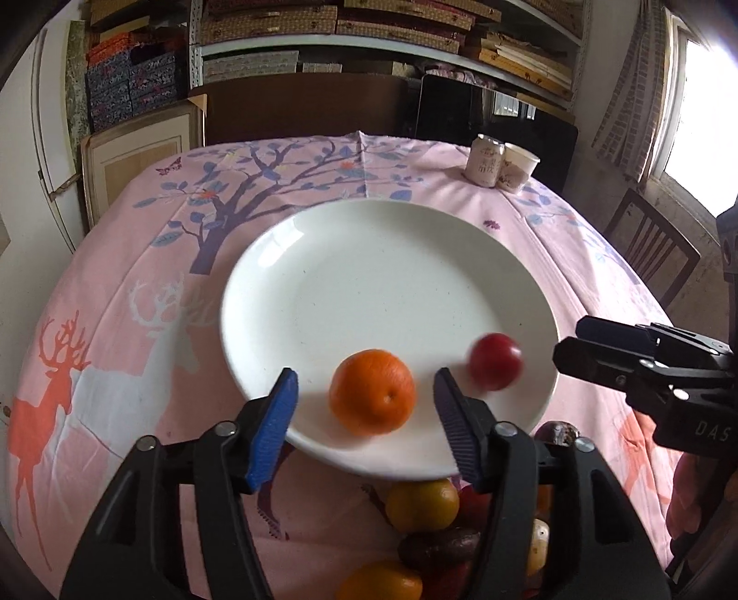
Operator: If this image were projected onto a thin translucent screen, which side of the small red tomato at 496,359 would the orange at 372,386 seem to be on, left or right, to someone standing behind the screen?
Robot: Right.
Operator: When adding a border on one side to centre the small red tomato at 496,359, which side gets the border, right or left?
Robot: Right.
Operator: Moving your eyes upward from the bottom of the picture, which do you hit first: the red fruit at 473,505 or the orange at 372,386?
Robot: The red fruit.
